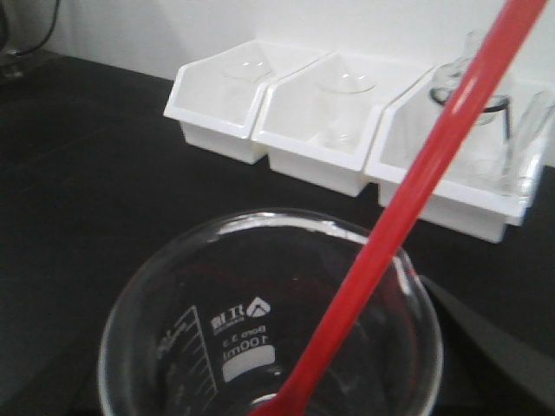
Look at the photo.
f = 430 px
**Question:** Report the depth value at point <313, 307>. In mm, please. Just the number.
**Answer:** 127

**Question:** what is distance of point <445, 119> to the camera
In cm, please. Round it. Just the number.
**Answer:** 7

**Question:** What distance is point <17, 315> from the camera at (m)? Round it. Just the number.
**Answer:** 0.40

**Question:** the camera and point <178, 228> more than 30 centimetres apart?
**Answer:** yes

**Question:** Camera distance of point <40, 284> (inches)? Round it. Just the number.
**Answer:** 17

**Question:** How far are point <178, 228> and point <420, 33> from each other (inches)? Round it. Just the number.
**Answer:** 17

